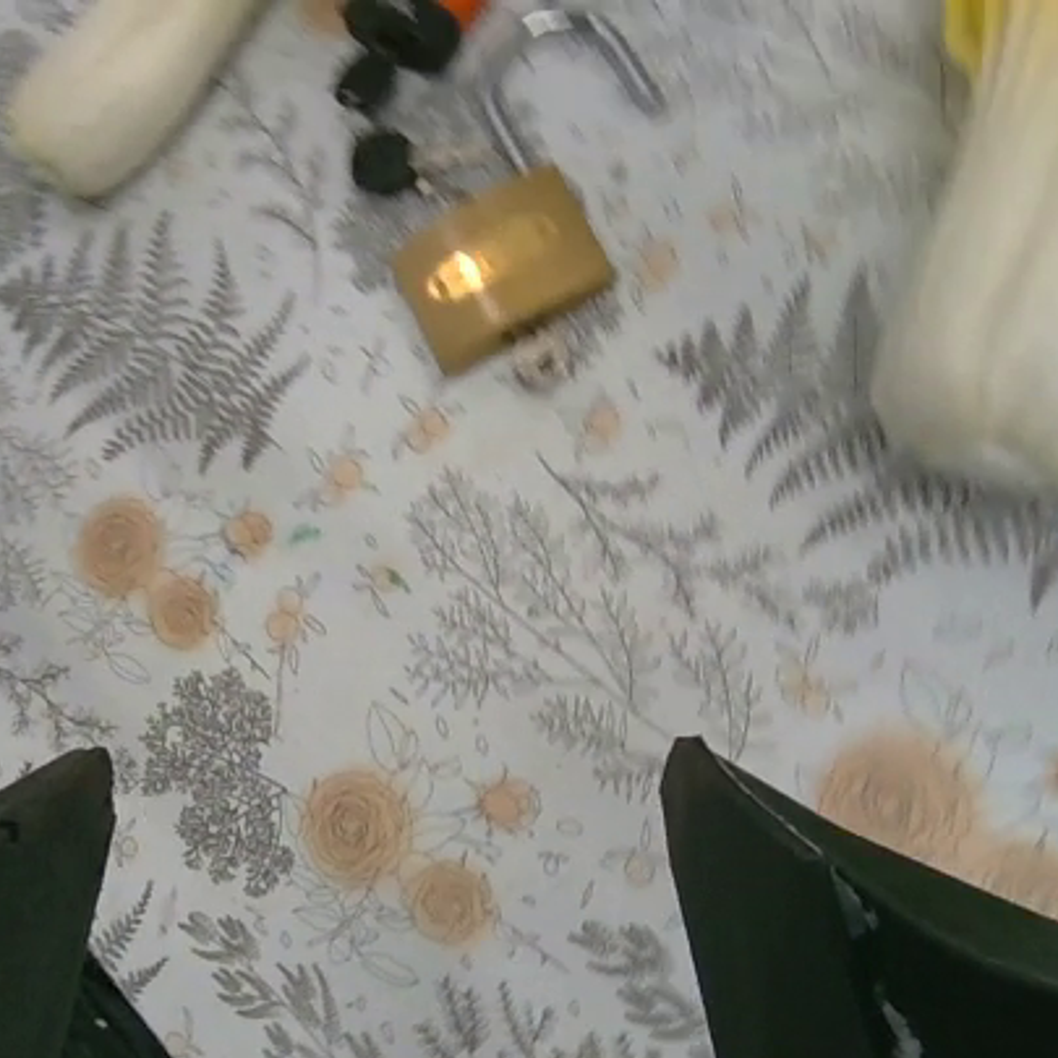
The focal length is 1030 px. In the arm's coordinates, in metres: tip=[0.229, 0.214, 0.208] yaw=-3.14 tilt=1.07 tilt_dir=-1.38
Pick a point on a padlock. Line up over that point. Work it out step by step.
Padlock: pixel (510, 259)
Where the gripper would land: (594, 791)
Error right in the image ≈ -0.021 m
Error up in the image ≈ 0.179 m
Image right, in the arm's axes = (cos(yaw), sin(yaw)) = (cos(-3.14), sin(-3.14)) = (-1.000, -0.002)
Image up, in the arm's axes = (-sin(yaw), cos(yaw)) = (0.002, -1.000)
Move = error right · image right + error up · image up = -0.021 · (-1.000, -0.002) + 0.179 · (0.002, -1.000) = (0.021, -0.179) m
New position = tip + move = (0.229, 0.214) + (0.021, -0.179) = (0.250, 0.035) m
Distance to move = √(0.021² + (-0.179)²) = 0.180 m
Already lined up (within 0.02 m)? 0.180 ≥ 0.02, so no
